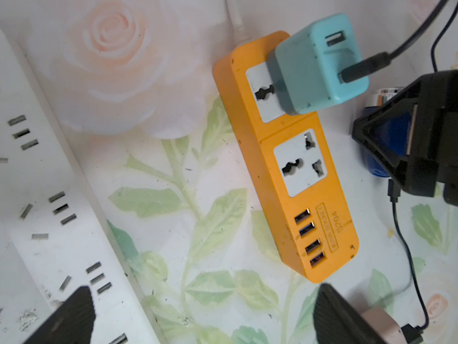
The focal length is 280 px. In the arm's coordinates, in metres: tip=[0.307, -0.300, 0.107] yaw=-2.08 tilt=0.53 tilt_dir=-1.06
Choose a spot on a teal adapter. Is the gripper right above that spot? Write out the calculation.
Teal adapter: at (313, 72)
Spot straight below the gripper: (165, 221)
Gap right in the picture: about 0.068 m
Gap up in the picture: about 0.085 m
Picture right, in the arm's axes = (cos(yaw), sin(yaw)) = (cos(-2.08), sin(-2.08)) = (-0.487, -0.873)
Picture up, in the arm's axes = (-sin(yaw), cos(yaw)) = (0.873, -0.487)
Move = gap right * picture right + gap up * picture up = 0.068 * (-0.487, -0.873) + 0.085 * (0.873, -0.487) = (0.041, -0.101) m
Target = tip + move = (0.307, -0.300) + (0.041, -0.101) = (0.348, -0.401) m
Distance to move = sqrt(0.041^2 + (-0.101)^2) = 0.109 m
Lined up (within 0.02 m)? 0.109 >= 0.02, so no
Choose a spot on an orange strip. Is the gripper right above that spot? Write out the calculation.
Orange strip: at (291, 205)
Spot straight below the gripper: (165, 221)
Gap right in the picture: about 0.080 m
Gap up in the picture: about 0.010 m
Picture right, in the arm's axes = (cos(yaw), sin(yaw)) = (cos(-2.08), sin(-2.08)) = (-0.487, -0.873)
Picture up, in the arm's axes = (-sin(yaw), cos(yaw)) = (0.873, -0.487)
Move = gap right * picture right + gap up * picture up = 0.080 * (-0.487, -0.873) + 0.010 * (0.873, -0.487) = (-0.030, -0.075) m
Target = tip + move = (0.307, -0.300) + (-0.030, -0.075) = (0.277, -0.375) m
Distance to move = sqrt((-0.030)^2 + (-0.075)^2) = 0.081 m
Lined up (within 0.02 m)? 0.081 >= 0.02, so no
